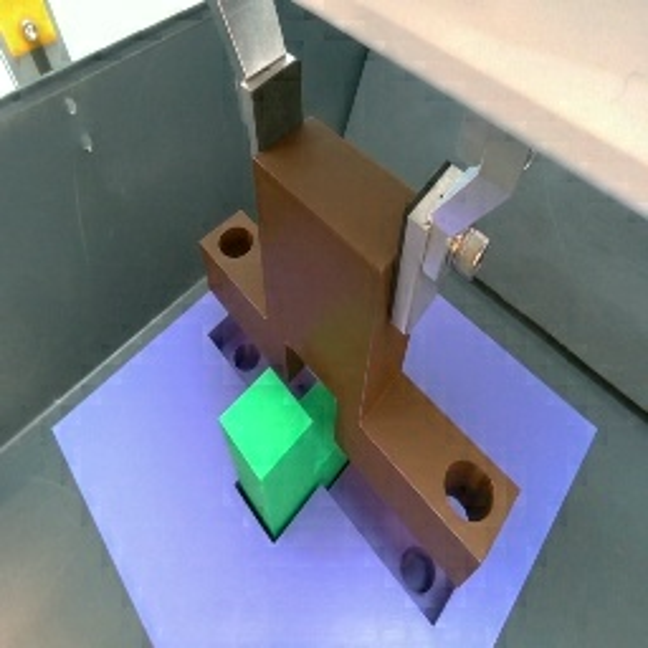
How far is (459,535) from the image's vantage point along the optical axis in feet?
0.480

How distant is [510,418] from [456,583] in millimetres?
98

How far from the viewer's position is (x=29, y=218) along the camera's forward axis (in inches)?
10.15

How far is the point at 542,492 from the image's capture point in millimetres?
213

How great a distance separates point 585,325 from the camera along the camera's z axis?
30.5 cm

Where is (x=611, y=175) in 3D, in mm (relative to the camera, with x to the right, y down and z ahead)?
(45, -17, 60)

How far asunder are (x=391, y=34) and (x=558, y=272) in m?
0.295

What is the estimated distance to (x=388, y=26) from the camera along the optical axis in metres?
0.079

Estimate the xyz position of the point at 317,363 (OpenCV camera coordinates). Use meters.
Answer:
(0.000, 0.013, 0.173)

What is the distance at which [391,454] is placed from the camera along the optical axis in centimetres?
16.2

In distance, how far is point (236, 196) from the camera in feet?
1.196

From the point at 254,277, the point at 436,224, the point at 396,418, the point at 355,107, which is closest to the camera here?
the point at 436,224

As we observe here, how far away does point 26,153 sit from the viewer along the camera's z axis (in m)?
0.248

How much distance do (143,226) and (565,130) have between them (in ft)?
1.010

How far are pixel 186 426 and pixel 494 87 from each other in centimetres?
21.0

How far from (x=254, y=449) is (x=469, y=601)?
118 millimetres

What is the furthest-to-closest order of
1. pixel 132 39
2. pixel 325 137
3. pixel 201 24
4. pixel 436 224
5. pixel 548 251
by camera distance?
pixel 548 251 → pixel 201 24 → pixel 132 39 → pixel 325 137 → pixel 436 224

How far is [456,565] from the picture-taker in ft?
0.512

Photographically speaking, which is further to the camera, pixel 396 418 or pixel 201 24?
pixel 201 24

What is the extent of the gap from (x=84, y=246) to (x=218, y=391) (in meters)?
0.138

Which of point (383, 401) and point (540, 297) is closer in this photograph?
point (383, 401)

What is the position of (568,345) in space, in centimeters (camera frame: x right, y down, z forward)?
(20.0, 1.3, 31.2)

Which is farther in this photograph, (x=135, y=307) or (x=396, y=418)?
(x=135, y=307)
